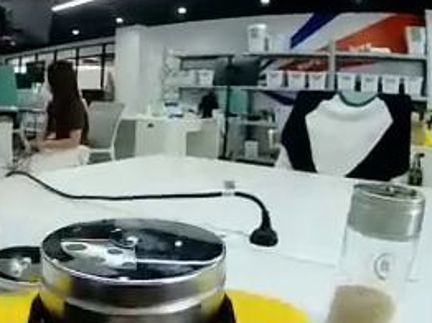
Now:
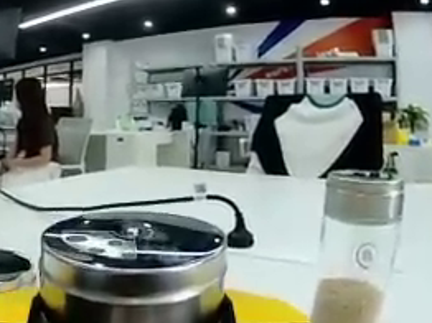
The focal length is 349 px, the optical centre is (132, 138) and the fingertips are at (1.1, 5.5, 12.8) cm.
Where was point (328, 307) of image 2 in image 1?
[343, 312]
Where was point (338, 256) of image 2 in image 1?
[357, 264]
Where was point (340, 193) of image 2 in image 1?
[364, 208]
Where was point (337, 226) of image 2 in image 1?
[358, 237]
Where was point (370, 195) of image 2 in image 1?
[392, 212]
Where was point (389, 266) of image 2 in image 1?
[405, 276]
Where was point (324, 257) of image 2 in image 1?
[343, 264]
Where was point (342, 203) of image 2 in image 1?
[364, 217]
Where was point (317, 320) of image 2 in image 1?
out of view
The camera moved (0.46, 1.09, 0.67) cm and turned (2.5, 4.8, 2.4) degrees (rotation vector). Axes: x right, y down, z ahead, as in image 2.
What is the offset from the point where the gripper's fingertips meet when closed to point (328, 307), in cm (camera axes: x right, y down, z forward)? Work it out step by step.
Match in image 1: (343, 312)
Lens distortion: too large to triangulate
Estimated depth ≈ 17.4 cm
Right of the camera ≈ 12.3 cm
Down from the camera ≈ 10.6 cm
From the fingertips = (right, down, depth) - fingertips = (12.3, 10.6, 17.4) - (1.1, 5.5, 12.8) = (11.2, 5.1, 4.6) cm
Between the fingers? no
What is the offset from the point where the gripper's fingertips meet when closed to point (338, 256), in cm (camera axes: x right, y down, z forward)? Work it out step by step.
Match in image 1: (357, 264)
Lens distortion: too large to triangulate
Estimated depth ≈ 17.3 cm
Right of the camera ≈ 12.3 cm
Down from the camera ≈ 7.0 cm
From the fingertips = (right, down, depth) - fingertips = (12.3, 7.0, 17.3) - (1.1, 5.5, 12.8) = (11.2, 1.5, 4.5) cm
Between the fingers? no
